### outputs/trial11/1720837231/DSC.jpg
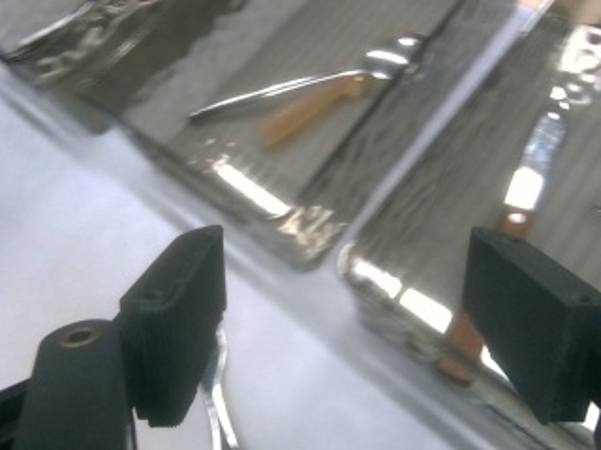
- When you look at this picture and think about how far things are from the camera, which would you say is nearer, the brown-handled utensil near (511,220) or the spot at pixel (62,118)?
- the brown-handled utensil near (511,220)
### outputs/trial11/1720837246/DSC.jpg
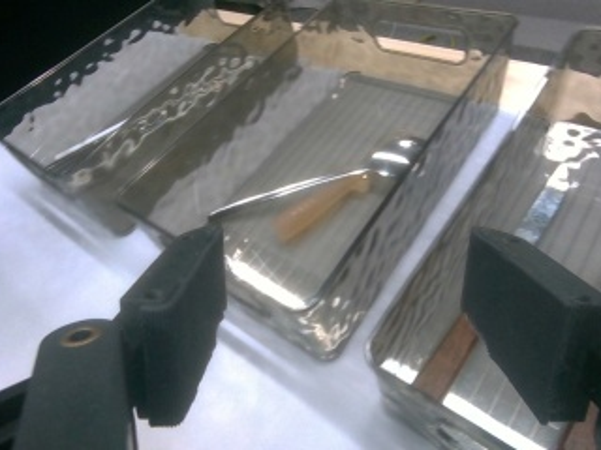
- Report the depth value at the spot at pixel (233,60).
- 14.1 in
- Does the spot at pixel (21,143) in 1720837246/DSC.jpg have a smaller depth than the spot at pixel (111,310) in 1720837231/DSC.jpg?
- no
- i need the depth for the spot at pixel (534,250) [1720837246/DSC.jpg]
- 3.3 in
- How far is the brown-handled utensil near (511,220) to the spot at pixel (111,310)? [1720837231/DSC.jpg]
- 9.6 in
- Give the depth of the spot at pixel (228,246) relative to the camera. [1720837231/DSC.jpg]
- 10.1 in
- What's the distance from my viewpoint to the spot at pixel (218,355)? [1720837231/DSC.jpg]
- 9.0 in
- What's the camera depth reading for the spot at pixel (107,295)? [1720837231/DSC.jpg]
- 10.1 in
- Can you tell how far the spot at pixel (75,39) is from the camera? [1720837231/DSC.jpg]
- 10.5 in
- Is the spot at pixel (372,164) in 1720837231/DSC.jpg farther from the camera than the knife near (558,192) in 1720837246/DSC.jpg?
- no
